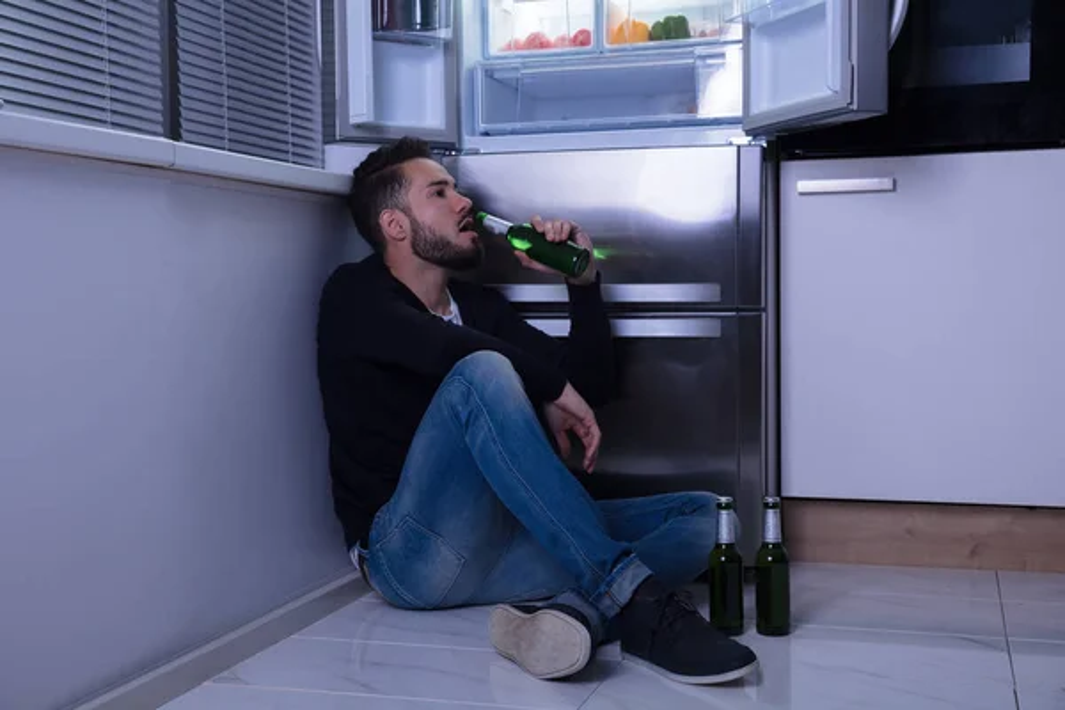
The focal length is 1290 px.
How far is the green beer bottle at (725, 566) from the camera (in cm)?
195.9
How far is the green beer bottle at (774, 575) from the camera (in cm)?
194.3
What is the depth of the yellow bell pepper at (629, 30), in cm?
284.0
